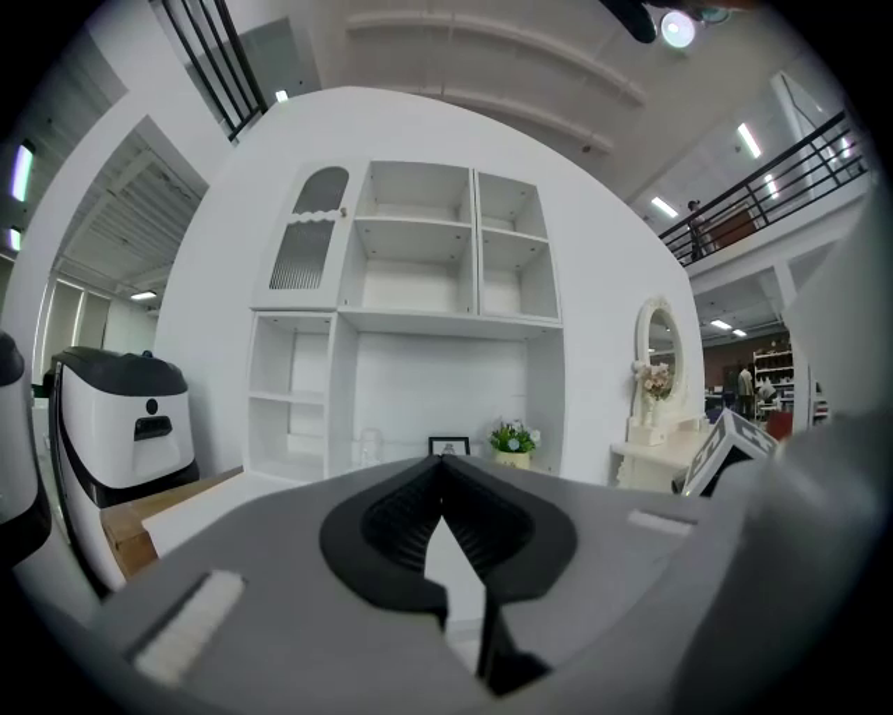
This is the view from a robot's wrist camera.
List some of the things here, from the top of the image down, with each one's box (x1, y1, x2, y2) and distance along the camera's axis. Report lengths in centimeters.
white shelf cabinet: [246, 161, 565, 483], 82.6 cm
potted flower plant: [490, 420, 541, 469], 61.3 cm
clear glass jar: [360, 429, 384, 468], 64.7 cm
flower vase: [495, 451, 530, 469], 63.5 cm

